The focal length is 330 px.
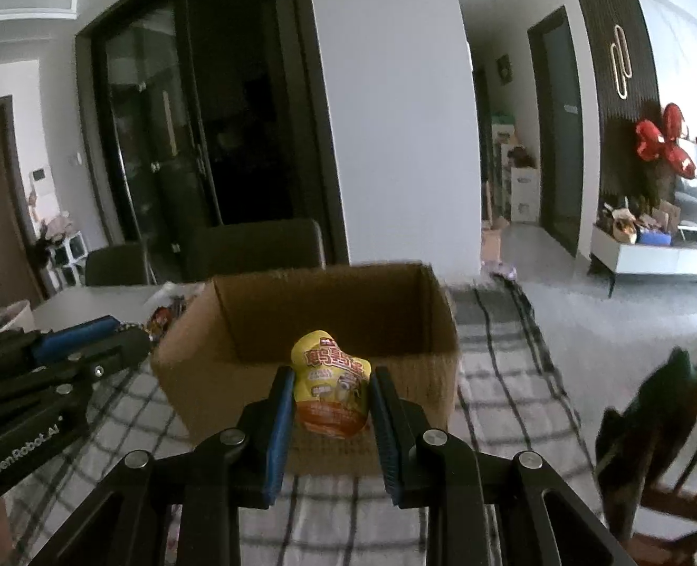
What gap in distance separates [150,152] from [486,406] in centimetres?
196.7

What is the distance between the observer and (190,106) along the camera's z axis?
1360 millimetres

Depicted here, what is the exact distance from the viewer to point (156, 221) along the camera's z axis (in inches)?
67.63

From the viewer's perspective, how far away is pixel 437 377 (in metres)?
0.20

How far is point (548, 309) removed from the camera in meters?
1.67

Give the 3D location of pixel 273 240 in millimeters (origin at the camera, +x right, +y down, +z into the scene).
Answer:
(-175, -98, 740)

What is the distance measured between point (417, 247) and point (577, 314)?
3.700 feet

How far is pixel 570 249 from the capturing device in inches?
92.89

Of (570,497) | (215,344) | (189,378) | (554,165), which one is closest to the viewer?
(570,497)

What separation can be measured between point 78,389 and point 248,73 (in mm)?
1680

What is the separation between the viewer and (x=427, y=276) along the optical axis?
0.30 meters

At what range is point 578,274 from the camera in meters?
1.99

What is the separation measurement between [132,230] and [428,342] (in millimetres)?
2078

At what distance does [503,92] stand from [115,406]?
14.984 feet

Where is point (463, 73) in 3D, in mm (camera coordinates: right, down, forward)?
(466, -832, 1040)

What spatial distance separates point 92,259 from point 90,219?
46.83 inches

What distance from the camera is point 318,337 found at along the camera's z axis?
126mm

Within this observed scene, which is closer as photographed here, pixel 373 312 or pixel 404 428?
pixel 404 428

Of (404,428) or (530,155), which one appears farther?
(530,155)

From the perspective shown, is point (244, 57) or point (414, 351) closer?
point (414, 351)

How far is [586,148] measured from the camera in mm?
1790

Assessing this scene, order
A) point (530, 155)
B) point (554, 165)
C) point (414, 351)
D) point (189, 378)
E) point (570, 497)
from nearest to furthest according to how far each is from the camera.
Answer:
point (570, 497), point (189, 378), point (414, 351), point (554, 165), point (530, 155)

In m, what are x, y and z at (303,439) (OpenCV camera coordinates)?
(-0.035, 0.125, 0.237)
